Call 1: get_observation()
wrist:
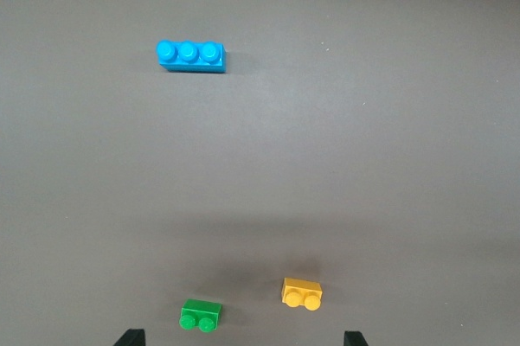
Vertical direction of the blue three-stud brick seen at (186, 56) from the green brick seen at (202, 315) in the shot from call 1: up
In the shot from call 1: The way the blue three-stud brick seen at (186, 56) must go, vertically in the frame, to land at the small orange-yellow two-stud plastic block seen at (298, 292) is down.
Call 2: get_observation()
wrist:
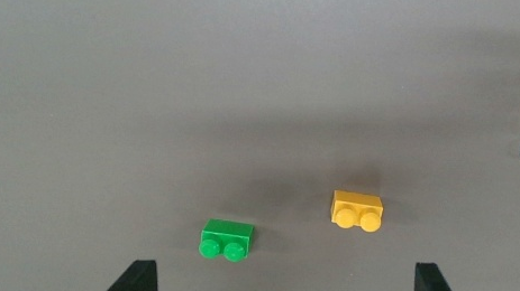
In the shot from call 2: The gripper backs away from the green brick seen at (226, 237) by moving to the right.
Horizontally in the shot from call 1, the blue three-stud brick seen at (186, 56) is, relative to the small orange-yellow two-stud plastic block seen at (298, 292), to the left.
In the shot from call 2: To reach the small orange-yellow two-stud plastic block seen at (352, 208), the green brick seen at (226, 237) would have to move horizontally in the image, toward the right.
